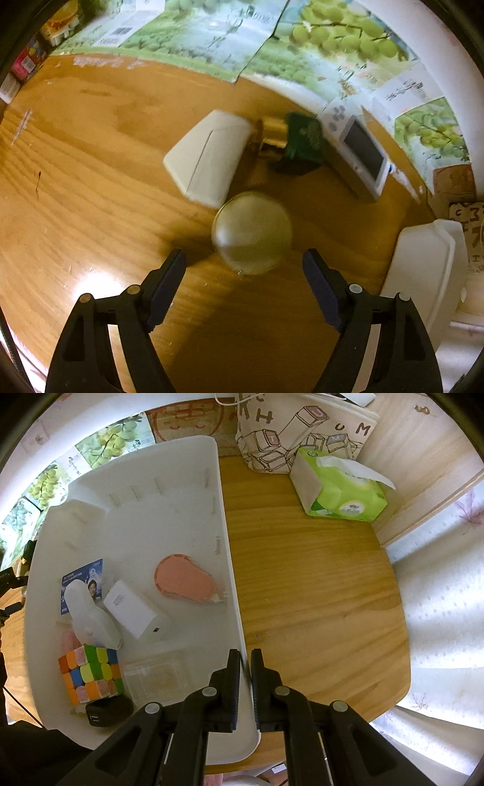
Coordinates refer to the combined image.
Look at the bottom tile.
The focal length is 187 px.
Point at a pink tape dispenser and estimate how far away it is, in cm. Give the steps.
Position in the image: (182, 582)
Edges: (186, 600), (193, 562)
Apparent size = sqrt((193 - 186)^2 + (600 - 562)^2) = 39 px
True size: about 4.1 cm
Distance = focal length * true size / apparent size = 187 * 4.1 / 39 = 19.7 cm
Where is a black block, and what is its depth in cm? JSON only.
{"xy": [108, 710], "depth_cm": 12.4}
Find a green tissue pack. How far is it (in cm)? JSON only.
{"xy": [342, 489], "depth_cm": 17.7}
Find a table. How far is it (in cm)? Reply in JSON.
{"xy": [317, 604], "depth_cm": 21.5}
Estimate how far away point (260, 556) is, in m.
0.218
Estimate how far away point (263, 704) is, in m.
0.073
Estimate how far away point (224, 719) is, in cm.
6.6
